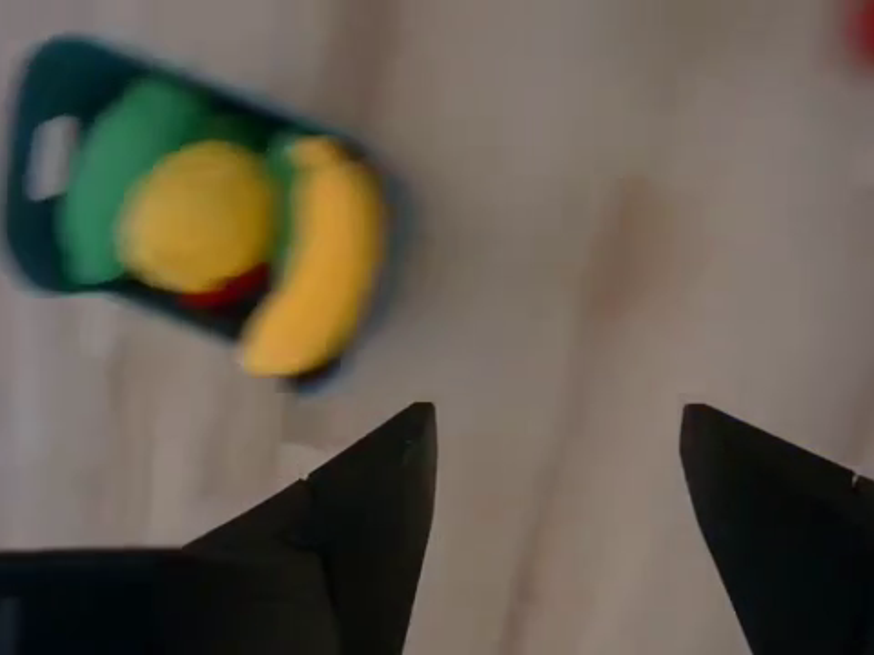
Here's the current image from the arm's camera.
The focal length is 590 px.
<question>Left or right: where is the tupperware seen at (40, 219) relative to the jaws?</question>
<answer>Confirmed: left.</answer>
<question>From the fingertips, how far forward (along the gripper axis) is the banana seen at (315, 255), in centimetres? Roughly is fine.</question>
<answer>Approx. 11 cm.</answer>
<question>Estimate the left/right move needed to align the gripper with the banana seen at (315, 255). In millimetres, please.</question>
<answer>Around 79 mm left.</answer>
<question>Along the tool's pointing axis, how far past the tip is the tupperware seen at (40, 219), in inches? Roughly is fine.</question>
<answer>6 in in the pointing direction.</answer>
